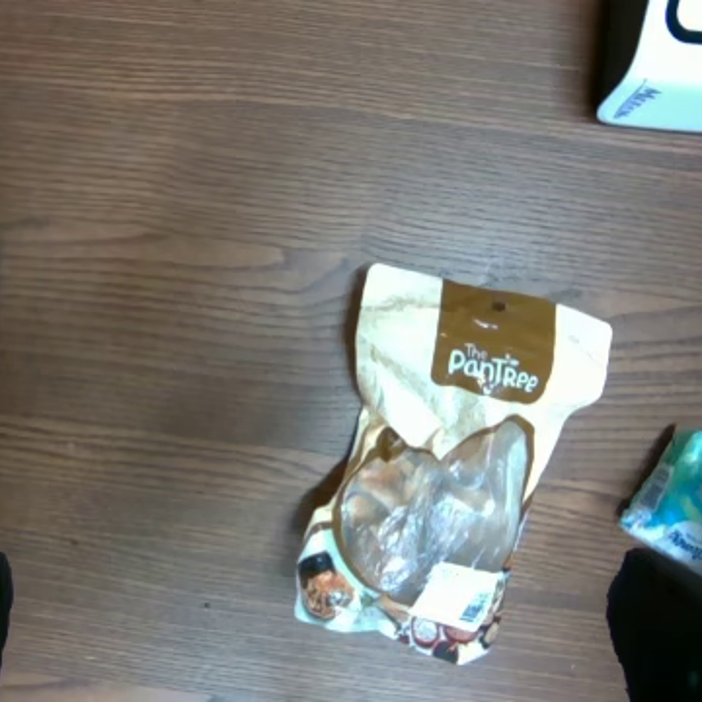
How far is the barcode @ column 474, row 611 displaced vertically from the end effector's aim, in the end effector frame? Answer: Offset is 22.9 centimetres down.
Does the end effector need a leftward or rightward shift to align with the barcode @ column 474, row 611? Answer: Pretty sure it's right.
How far is it, along the gripper's heading, from the fingertips to the packet @ column 478, row 359? Answer: Still 24.4 centimetres.
